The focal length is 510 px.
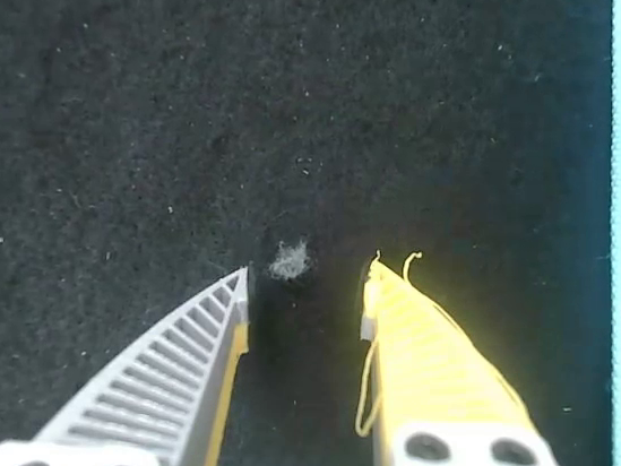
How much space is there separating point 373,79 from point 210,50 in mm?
43

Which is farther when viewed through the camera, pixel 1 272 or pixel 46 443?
pixel 1 272

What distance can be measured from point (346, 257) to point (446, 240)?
26mm

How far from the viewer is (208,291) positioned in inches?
4.57

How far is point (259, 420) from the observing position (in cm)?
13.3

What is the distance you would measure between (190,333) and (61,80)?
75mm

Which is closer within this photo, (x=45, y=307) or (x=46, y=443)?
(x=46, y=443)

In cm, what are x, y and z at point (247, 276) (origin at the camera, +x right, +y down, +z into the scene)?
(-1.6, 1.1, 12.7)

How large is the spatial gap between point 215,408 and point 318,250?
0.157 feet

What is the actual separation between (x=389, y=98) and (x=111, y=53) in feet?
0.238

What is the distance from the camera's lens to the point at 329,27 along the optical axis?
132mm

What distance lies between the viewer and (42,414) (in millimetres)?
130

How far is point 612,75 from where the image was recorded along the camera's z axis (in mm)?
133

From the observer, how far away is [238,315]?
0.114 m

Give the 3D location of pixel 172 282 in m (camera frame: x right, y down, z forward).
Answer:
(-0.035, 0.012, 0.131)

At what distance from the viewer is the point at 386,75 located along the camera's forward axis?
0.133 meters

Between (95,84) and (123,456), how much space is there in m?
0.095

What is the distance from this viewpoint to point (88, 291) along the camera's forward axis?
5.12 inches

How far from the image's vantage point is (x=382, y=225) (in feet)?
0.424

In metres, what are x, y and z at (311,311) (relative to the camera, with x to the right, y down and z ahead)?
(0.000, 0.020, 0.132)
